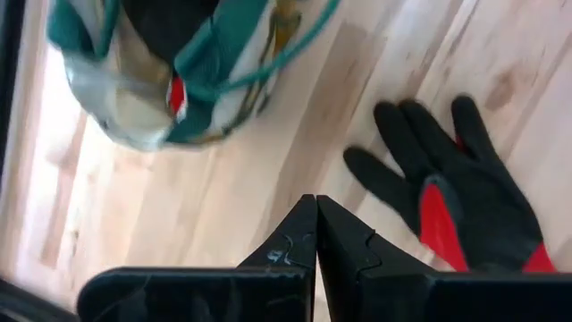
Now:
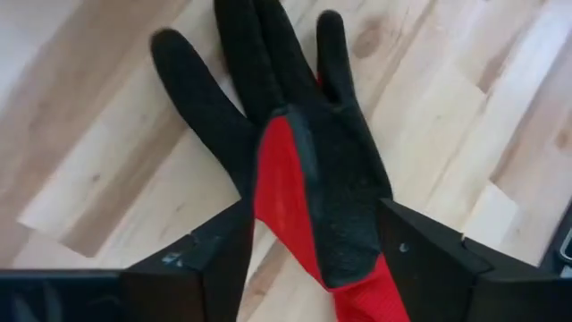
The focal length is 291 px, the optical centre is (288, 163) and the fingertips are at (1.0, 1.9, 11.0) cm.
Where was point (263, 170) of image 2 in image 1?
[424, 216]
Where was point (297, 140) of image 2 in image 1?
[444, 197]
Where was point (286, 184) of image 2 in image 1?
[440, 223]
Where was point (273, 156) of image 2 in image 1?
[430, 208]
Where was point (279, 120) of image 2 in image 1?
[430, 185]
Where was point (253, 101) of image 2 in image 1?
[410, 172]
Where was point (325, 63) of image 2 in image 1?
[461, 132]
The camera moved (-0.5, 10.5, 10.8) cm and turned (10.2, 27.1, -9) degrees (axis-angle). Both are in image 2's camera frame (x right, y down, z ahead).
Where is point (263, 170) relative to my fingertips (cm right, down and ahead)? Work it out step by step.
Match in image 1: (424, 216)
Lens distortion: small
Without the rotation = (424, 216) rotated by (-10.2, -27.1, 9) degrees = (267, 275)
Disparity in y = 275 − 170 = 105 px
Pixels from centre = 275 − 163 = 112 px
Depth = (focal length × move down − pixels from centre × move ahead) / disparity = (291 × 10.5 − 112 × 10.8) / 105 = (3055.5 − 1209.6) / 105 = 1845.9 / 105 = 17.6 cm
Right of the camera = (x − centre x) × depth / focal length = (263 − 288) × 17.6 / 291 = -1.5 cm
Down from the camera = (y − centre y) × depth / focal length = (170 − 163) × 17.6 / 291 = 0.4 cm
Offset = (right, down, depth) − fingertips = (-1.5, 0.4, 17.6) − (1.0, 1.9, 11.0) = (-2.5, -1.5, 6.6) cm
If I closed now, would that point be between the fingertips? no
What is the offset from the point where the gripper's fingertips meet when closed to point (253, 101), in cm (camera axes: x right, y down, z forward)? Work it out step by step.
Match in image 1: (410, 172)
Lens distortion: small
Without the rotation = (410, 172) rotated by (-10.2, -27.1, 9) degrees = (260, 230)
Disparity in y = 230 − 101 = 129 px
Pixels from centre = 230 − 163 = 67 px
Depth = (focal length × move down − pixels from centre × move ahead) / disparity = (291 × 10.5 − 67 × 10.8) / 129 = (3055.5 − 723.6) / 129 = 2331.9 / 129 = 18.1 cm
Right of the camera = (x − centre x) × depth / focal length = (253 − 288) × 18.1 / 291 = -2.2 cm
Down from the camera = (y − centre y) × depth / focal length = (101 − 163) × 18.1 / 291 = -3.9 cm
Offset = (right, down, depth) − fingertips = (-2.2, -3.9, 18.1) − (1.0, 1.9, 11.0) = (-3.2, -5.8, 7.1) cm
If I closed now, would that point be between the fingertips? no
